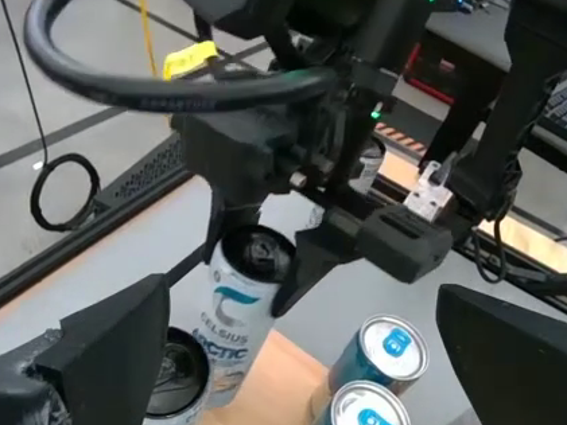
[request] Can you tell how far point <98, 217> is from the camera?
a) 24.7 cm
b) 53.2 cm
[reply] b
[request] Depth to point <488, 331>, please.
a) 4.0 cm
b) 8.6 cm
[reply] b
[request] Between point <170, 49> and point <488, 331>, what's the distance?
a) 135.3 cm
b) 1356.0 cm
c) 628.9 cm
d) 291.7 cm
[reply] d
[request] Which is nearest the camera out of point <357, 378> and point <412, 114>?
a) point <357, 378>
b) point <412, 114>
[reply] a
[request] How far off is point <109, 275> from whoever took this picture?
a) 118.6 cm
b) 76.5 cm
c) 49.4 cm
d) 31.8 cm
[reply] c
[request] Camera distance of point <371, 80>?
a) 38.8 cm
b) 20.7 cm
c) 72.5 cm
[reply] b
